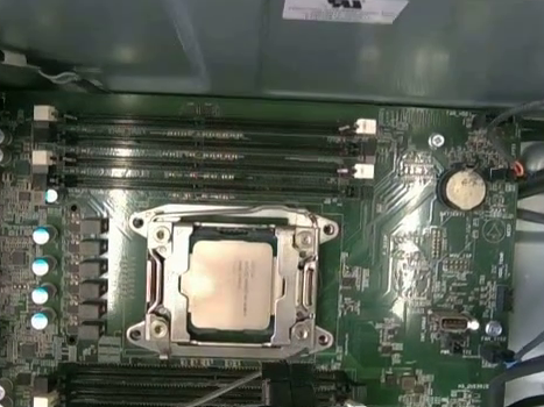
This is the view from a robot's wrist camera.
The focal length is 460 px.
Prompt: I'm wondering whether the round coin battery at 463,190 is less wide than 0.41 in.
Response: No.

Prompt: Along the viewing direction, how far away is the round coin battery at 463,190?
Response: 9.0 in.

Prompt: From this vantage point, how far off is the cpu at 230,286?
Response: 8.8 in.

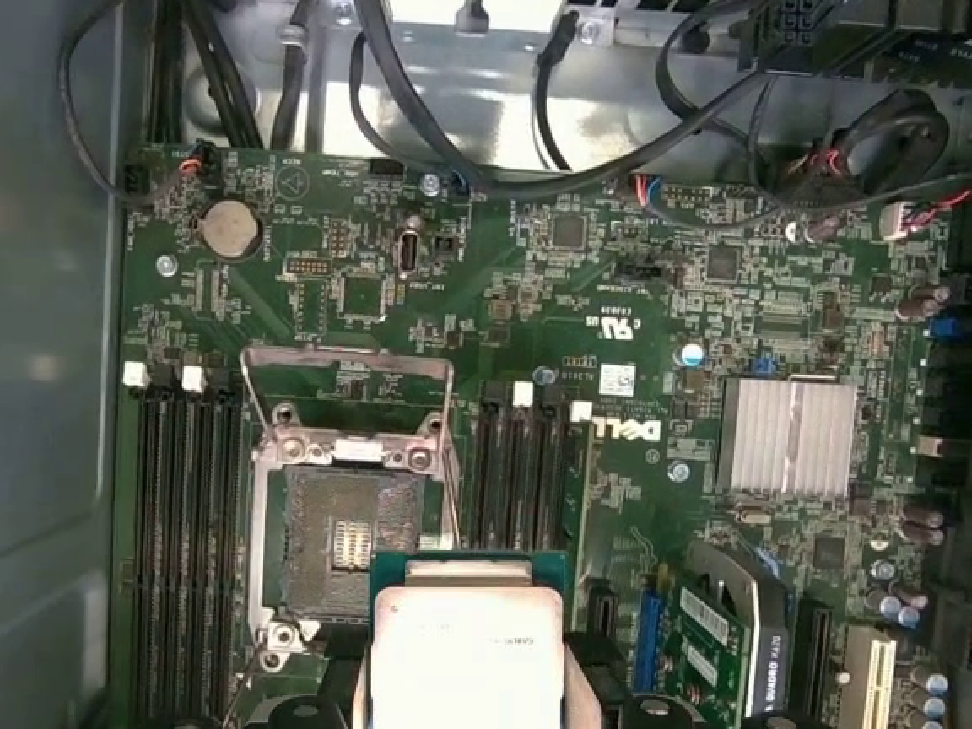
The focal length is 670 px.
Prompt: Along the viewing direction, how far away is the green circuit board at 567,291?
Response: 9.8 in.

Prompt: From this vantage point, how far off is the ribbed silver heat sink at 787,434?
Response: 9.5 in.

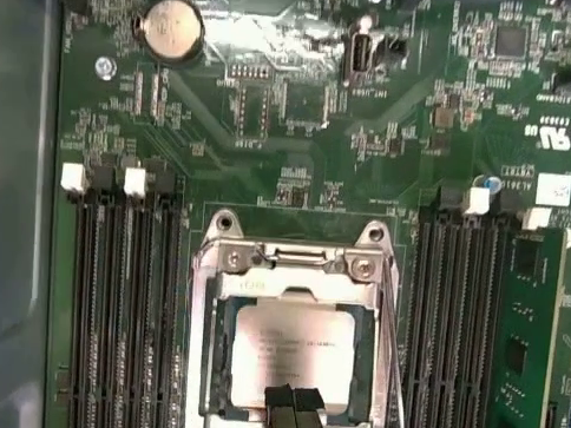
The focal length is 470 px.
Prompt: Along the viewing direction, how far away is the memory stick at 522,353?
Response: 6.2 in.

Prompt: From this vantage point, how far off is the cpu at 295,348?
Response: 6.7 in.

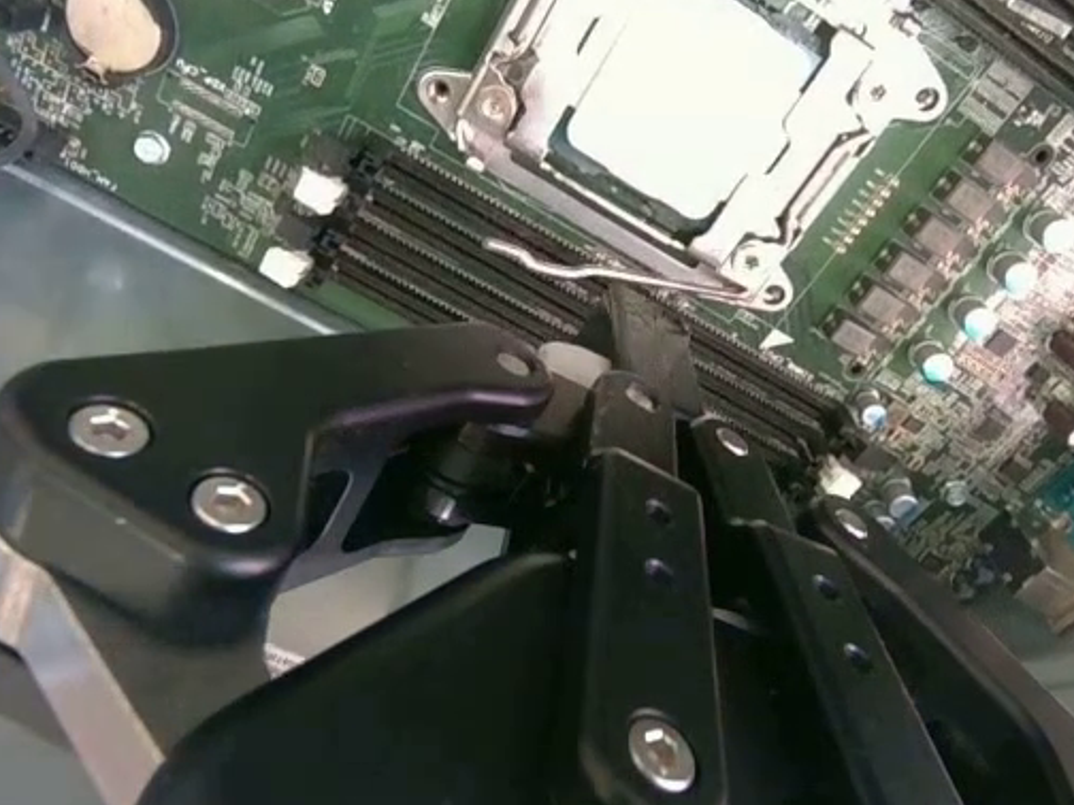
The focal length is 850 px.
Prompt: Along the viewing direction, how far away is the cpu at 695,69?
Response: 7.1 in.

